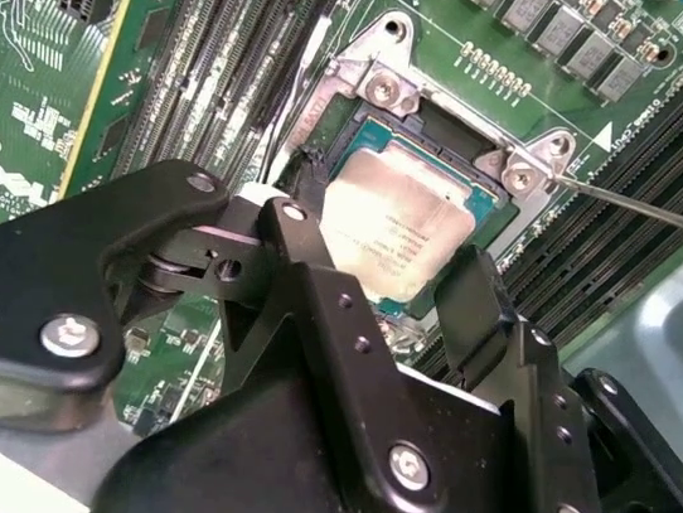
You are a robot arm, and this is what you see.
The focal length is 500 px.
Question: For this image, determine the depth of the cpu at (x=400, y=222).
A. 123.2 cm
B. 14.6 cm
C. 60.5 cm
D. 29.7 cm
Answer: B

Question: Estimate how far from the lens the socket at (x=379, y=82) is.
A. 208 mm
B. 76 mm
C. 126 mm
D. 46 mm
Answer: C

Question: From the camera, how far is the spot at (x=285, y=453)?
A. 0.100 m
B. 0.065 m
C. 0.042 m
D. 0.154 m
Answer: B

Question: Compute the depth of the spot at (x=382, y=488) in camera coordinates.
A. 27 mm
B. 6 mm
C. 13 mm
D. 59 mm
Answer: D

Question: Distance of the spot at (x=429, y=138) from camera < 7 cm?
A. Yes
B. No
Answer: B

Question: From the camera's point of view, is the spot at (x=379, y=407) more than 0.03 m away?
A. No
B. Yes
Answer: B

